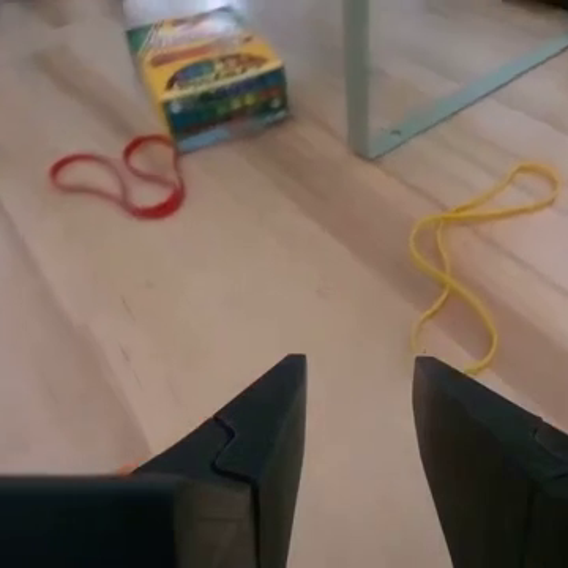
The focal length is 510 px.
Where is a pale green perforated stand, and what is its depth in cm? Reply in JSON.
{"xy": [373, 144], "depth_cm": 27.2}
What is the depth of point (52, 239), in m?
0.24
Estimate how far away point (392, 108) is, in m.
0.30
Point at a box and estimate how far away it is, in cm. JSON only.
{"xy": [210, 65], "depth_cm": 28.8}
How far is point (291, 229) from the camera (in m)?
0.24
